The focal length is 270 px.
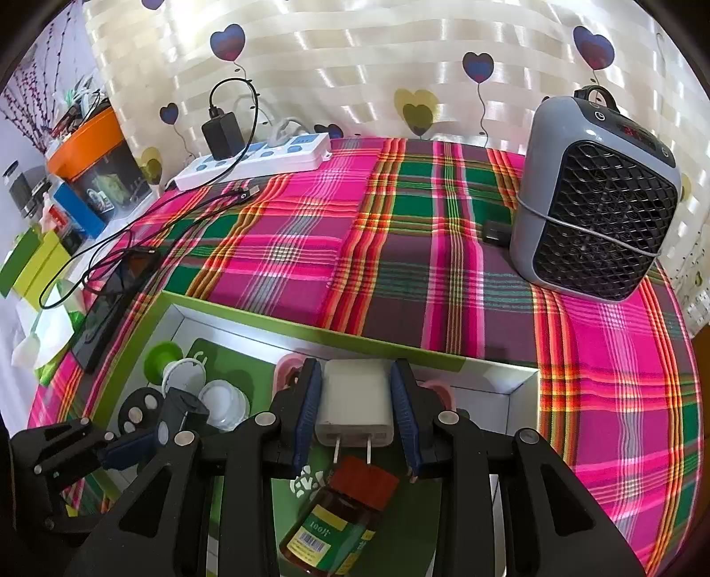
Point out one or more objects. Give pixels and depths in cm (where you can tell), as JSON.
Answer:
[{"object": "white charger plug", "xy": [355, 401], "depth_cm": 10.9}, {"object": "white power strip", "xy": [257, 160], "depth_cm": 30.6}, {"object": "red-capped brown bottle", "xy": [341, 515], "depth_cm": 7.9}, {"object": "grey heater", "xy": [595, 199]}]

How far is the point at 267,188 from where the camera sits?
0.29 metres

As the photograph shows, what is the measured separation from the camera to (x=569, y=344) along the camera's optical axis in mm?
133

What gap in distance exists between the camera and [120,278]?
0.23 metres

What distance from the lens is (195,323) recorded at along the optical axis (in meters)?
0.18

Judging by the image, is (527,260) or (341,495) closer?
(341,495)

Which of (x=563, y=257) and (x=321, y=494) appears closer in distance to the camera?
(x=321, y=494)

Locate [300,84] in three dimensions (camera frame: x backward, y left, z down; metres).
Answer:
(-0.295, 0.075, -0.302)

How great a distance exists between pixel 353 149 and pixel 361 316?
267 millimetres

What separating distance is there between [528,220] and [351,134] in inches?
12.59

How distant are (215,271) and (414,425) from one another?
20.8cm

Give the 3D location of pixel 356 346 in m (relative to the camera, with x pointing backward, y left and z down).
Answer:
(-0.128, -0.001, 0.023)

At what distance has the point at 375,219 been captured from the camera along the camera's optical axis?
0.23 metres

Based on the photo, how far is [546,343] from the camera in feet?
0.46

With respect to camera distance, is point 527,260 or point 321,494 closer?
point 321,494

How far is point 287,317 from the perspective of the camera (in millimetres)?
179

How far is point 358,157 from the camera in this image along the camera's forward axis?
12.35 inches

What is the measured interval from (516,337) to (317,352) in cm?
12.0
